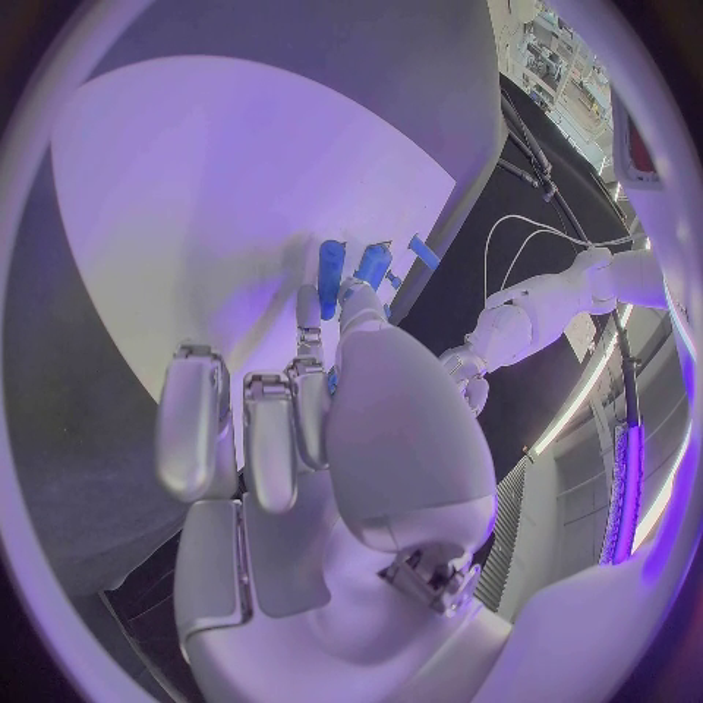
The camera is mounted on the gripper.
I want the one farther from the camera, pixel (365, 233) or pixel (467, 223).
It would be pixel (467, 223).
I want the one farther from the camera, pixel (416, 164) or pixel (224, 287).
It would be pixel (416, 164).
I want the one farther from the camera, pixel (472, 235) or pixel (220, 303).
It would be pixel (472, 235).
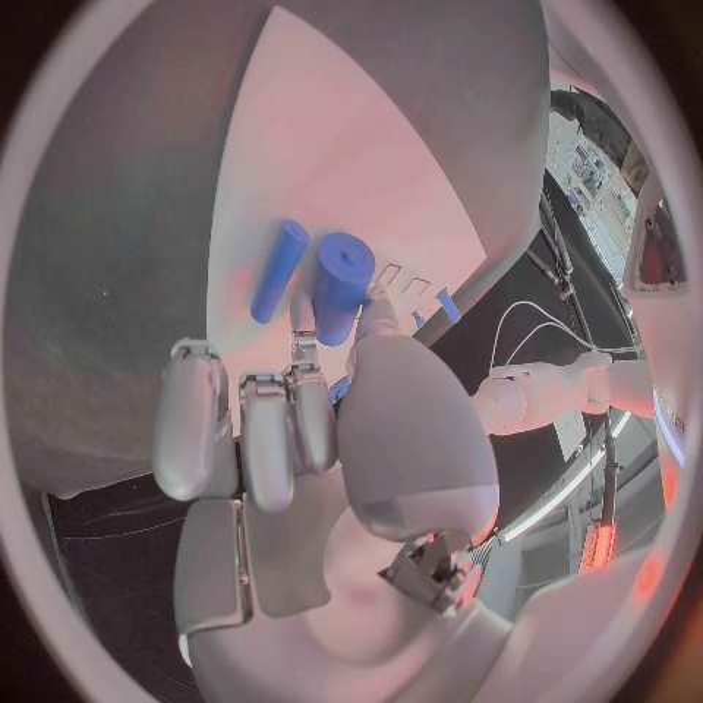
I want the one farther from the camera, pixel (242, 172) or pixel (258, 314).
It would be pixel (258, 314).
I want the one farther from the camera, pixel (441, 182) or pixel (180, 230).
It would be pixel (441, 182).
I want the one farther from the camera, the thin blue cylinder located at (280, 270) or pixel (407, 217).
It would be pixel (407, 217).
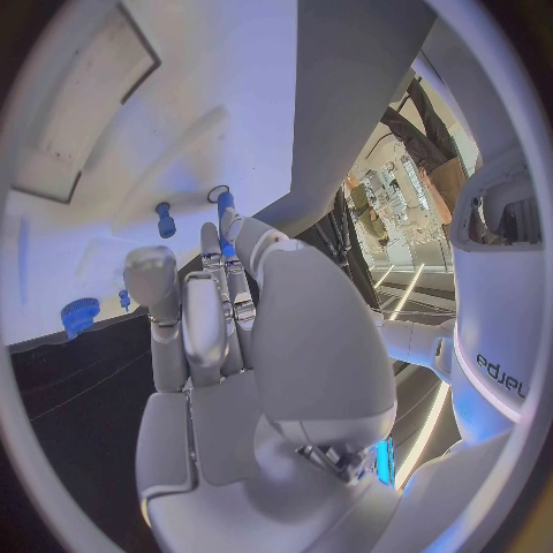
I want the one farther from the camera, pixel (273, 129) or the blue peg located at (225, 202).
It would be the blue peg located at (225, 202).
I want the one farther from the camera, pixel (230, 157) or pixel (190, 251).
It would be pixel (190, 251).
I want the one farther from the camera, pixel (166, 235) or pixel (241, 179).
It would be pixel (241, 179).
